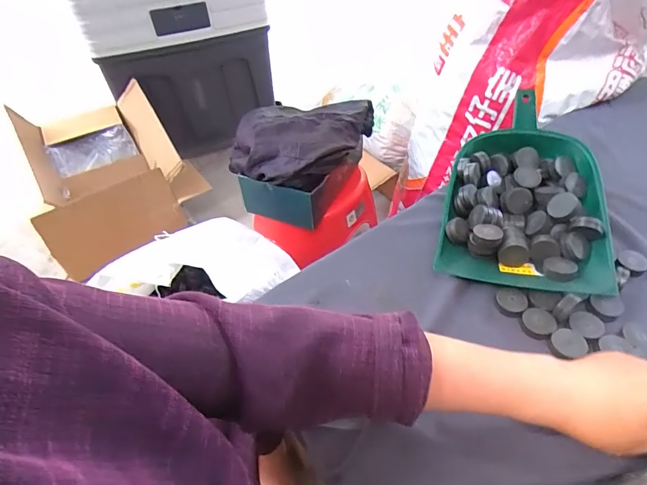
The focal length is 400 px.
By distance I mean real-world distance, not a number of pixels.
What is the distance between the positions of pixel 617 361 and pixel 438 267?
20.1 centimetres

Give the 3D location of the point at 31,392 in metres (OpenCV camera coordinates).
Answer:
(-0.139, 0.071, 0.191)

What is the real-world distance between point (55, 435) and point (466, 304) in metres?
0.402

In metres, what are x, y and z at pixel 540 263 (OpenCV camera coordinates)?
(0.255, 0.025, 0.472)

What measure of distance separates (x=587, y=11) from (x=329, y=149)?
1.651 ft

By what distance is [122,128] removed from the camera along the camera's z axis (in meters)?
1.302

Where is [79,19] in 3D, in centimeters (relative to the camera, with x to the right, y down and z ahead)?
(-78.9, -72.4, 129.8)

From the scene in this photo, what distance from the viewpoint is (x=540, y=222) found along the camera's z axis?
489 mm

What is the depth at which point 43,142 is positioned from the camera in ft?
3.979

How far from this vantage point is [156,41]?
1262 millimetres

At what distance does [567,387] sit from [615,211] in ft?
1.047

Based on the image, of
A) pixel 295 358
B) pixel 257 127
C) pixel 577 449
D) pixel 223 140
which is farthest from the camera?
pixel 223 140

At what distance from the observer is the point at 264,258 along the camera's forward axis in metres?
0.790

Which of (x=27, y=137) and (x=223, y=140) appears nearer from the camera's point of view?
(x=27, y=137)

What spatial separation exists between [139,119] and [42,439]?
1.356m

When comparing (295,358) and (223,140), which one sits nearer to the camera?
(295,358)

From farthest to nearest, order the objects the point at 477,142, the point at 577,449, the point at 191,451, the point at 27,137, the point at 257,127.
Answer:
the point at 27,137, the point at 257,127, the point at 477,142, the point at 577,449, the point at 191,451

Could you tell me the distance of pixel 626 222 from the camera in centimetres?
50.8

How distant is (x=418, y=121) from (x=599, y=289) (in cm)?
65.2

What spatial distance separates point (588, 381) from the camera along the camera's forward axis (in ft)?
1.012

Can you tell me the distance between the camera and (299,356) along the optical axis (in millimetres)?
295

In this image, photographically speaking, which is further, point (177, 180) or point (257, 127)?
point (177, 180)

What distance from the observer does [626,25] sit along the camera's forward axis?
2.391 ft
